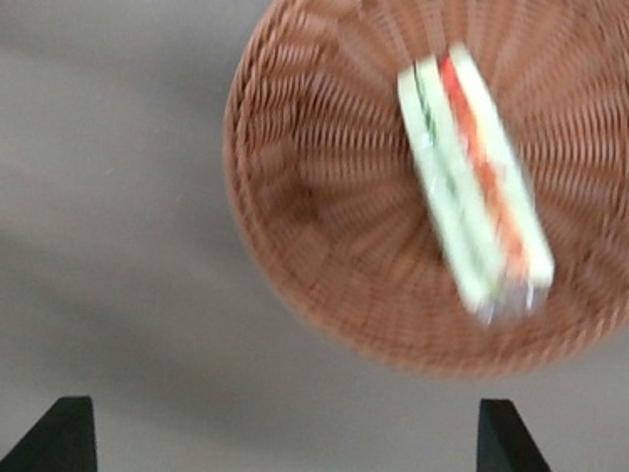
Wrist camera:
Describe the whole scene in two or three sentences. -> A round brown woven basket sits on a plain grey surface, holding a wrapped sandwich with pale bread and red, orange and green layers. Two dark gripper fingertips show at the bottom edge of the picture. The image is somewhat blurry, and the basket is cut off by the top and right edges.
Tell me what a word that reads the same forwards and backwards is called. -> A word that reads the same forwards and backwards is called a palindrome.
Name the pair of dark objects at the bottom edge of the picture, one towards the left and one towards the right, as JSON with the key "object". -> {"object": "gripper fingertips"}
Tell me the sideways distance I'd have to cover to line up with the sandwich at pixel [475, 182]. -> Estimate: 8.6 cm right.
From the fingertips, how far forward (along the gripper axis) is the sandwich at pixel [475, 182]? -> Roughly 19.5 cm ahead of the tips.
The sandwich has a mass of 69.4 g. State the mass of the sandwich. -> The sandwich has a mass of 69.4 g.
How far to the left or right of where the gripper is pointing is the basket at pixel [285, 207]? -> Estimate: 2.2 cm left.
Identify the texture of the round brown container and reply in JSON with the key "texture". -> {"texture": "woven"}
